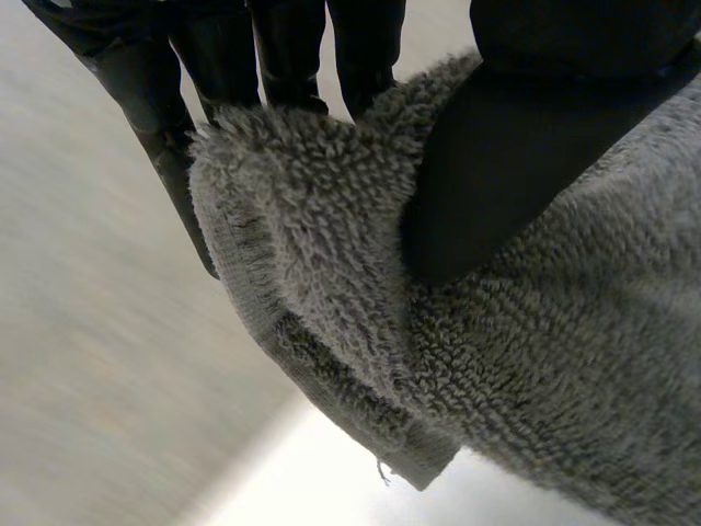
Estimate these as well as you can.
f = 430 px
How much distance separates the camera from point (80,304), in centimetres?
46.4
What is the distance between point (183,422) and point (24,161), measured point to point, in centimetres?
33.1
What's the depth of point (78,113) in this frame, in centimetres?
46.8
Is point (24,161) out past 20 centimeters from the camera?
yes
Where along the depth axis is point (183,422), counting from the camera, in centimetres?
49.4
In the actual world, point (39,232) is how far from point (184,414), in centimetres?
25.3
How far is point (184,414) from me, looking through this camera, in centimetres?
49.5
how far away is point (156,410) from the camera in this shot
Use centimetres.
48.5
